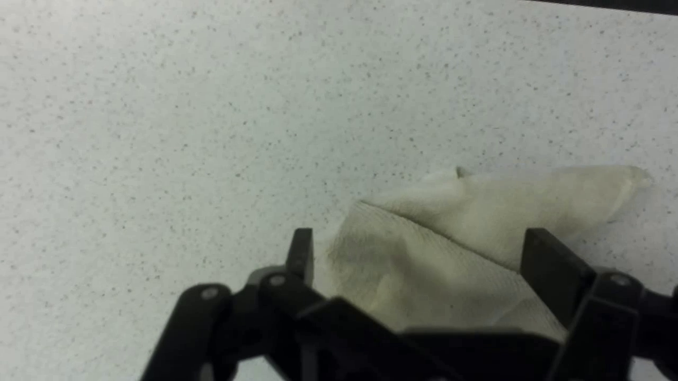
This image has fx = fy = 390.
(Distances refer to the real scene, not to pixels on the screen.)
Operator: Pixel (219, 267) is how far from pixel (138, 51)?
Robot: The distance is about 13.5 cm.
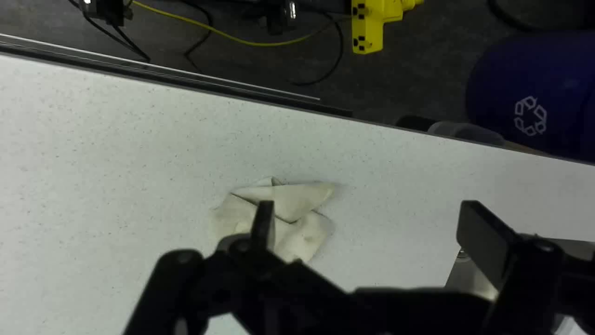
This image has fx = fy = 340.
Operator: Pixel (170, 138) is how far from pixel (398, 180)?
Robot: The distance is about 32.7 cm.
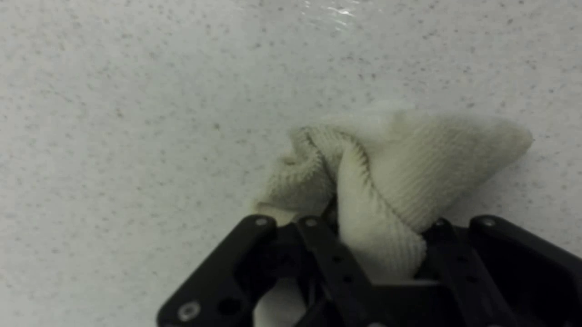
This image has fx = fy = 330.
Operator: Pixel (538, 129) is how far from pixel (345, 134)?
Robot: The distance is about 9.9 cm.
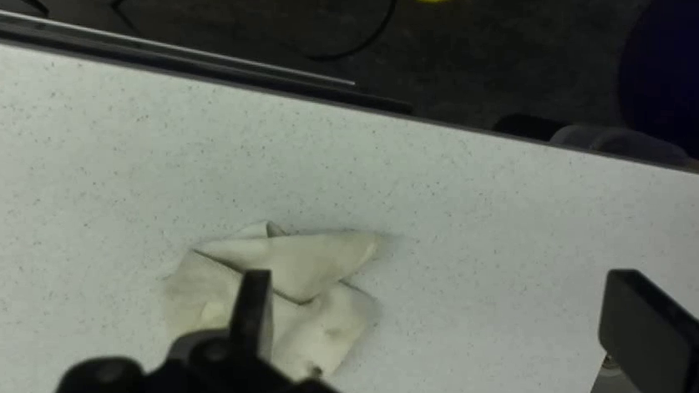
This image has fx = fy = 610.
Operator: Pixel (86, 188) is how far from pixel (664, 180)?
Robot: The distance is about 47.8 cm.
